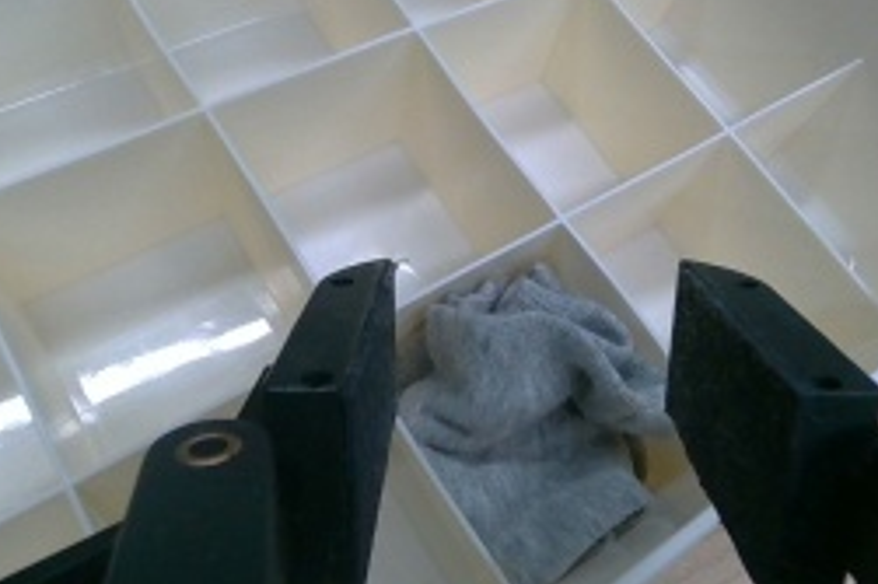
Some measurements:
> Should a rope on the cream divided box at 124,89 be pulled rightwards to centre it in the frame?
Yes.
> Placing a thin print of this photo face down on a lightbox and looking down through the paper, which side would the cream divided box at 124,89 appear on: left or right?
Right.
